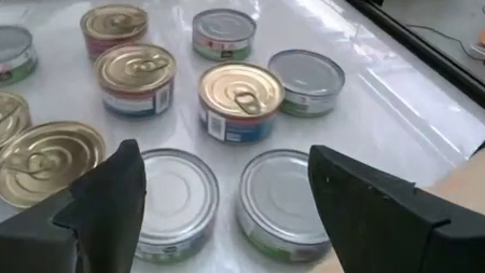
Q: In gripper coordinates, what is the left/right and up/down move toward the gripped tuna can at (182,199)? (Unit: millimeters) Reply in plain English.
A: The alignment correction needed for the gripped tuna can at (182,199) in the gripper frame is 22 mm to the left and 107 mm down.
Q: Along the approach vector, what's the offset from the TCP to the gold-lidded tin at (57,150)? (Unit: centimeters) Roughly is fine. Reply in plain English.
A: Depth-wise, along the approach, the gold-lidded tin at (57,150) lies in front of the fingers by 15 cm.
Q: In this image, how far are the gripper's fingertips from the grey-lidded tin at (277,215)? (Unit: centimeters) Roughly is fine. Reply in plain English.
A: From the end effector fingertips to the grey-lidded tin at (277,215) it is 17 cm.
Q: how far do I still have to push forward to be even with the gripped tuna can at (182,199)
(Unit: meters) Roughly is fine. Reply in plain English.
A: The remaining forward travel before the fingers are even with the gripped tuna can at (182,199) is 0.12 m.
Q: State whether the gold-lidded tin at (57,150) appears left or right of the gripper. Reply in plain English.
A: To reach the gold-lidded tin at (57,150), the hand has to go left.
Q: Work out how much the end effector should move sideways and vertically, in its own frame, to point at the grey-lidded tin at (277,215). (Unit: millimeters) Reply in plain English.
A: The in-plane displacement from the gripper axis to the grey-lidded tin at (277,215) amounts to 48 mm to the right and 115 mm down.
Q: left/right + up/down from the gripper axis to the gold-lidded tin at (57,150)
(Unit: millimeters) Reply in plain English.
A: The alignment correction needed for the gold-lidded tin at (57,150) in gripper coordinates is 123 mm to the left and 82 mm down.
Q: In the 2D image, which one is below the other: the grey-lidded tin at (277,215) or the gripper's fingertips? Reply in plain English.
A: The grey-lidded tin at (277,215) appears below the gripper's fingertips in the 2D image.
